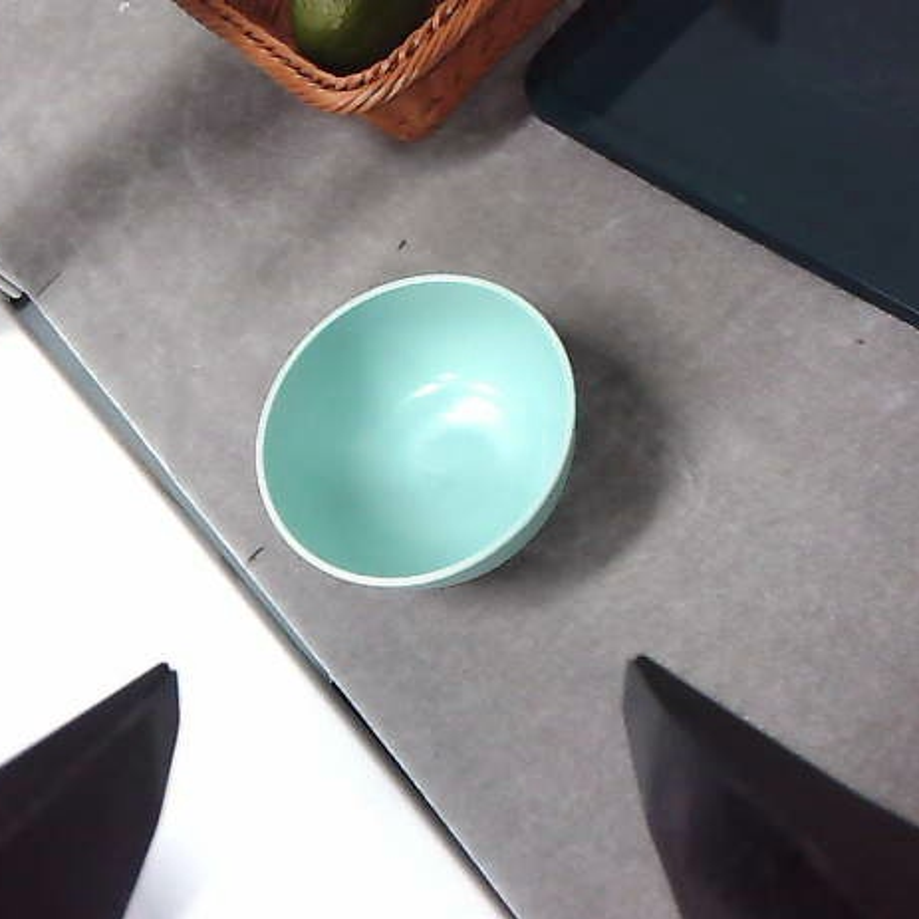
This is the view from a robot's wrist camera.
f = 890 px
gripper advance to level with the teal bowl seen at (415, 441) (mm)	244
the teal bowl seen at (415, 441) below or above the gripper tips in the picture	above
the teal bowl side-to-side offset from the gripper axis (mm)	7 right
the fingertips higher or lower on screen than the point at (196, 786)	higher
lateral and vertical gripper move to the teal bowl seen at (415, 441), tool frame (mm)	7 right / 49 down
